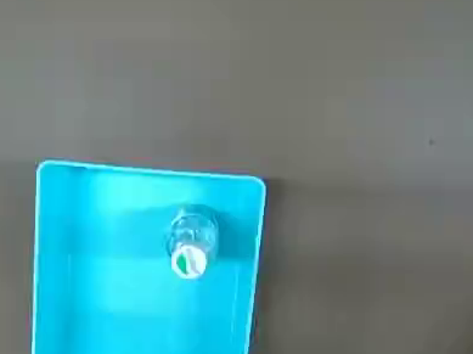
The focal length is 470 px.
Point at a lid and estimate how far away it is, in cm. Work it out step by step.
Position in the image: (189, 258)
Endpoints: (189, 243), (189, 279)
Size in the image = 279 - 243 = 36 px
Physical size: about 3.2 cm
Distance from the camera = focal length * physical size / size in the image = 470 * 3.2 / 36 = 41.8 cm
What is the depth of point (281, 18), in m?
0.561
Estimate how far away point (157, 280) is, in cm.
61.6
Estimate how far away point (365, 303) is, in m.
0.613
